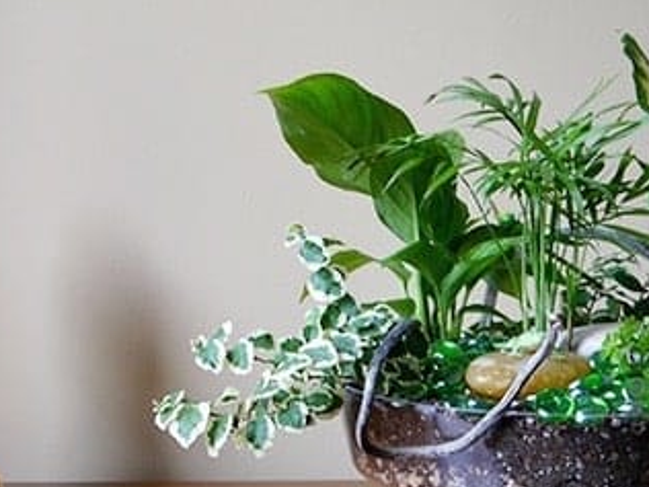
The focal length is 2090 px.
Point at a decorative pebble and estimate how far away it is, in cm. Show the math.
Position in the image: (508, 366)
Edge pixels: (465, 377), (588, 368)
Span in the image = √((588 - 465)² + (377 - 368)²) = 123 px
Physical span ≈ 8.3 cm
Depth = focal length · physical span / span in the image = 2090 · 8.3 / 123 = 141.0 cm
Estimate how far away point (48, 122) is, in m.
1.82
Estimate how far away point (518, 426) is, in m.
1.39
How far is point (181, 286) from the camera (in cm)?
183.7
